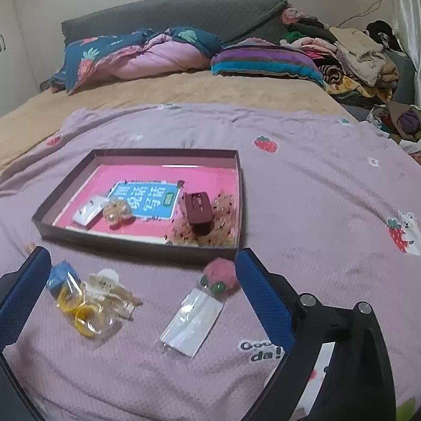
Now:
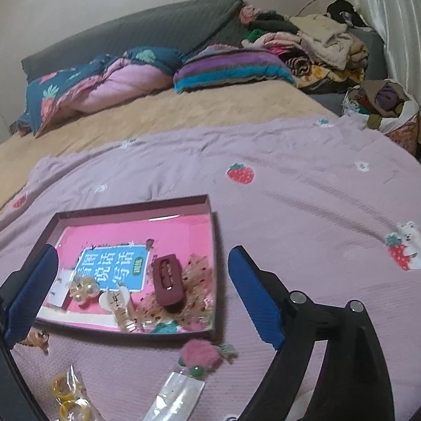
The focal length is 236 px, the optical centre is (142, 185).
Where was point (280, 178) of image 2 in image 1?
[300, 154]
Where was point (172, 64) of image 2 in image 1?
[212, 48]
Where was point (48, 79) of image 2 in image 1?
[89, 42]
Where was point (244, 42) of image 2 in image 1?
[283, 41]
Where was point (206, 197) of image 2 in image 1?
[236, 152]
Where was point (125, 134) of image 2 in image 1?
[160, 100]
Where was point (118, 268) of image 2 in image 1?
[149, 199]
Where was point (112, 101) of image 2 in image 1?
[149, 72]
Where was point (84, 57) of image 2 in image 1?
[125, 29]
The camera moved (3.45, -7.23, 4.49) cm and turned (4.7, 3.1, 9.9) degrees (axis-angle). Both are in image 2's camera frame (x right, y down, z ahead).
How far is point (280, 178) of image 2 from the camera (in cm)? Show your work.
Same point in image 1: (300, 154)
Lens distortion: too large to triangulate
Depth ~ 39.0 cm
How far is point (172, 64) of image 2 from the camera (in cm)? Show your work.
Same point in image 1: (212, 48)
Lens distortion: too large to triangulate
Depth ~ 119.5 cm
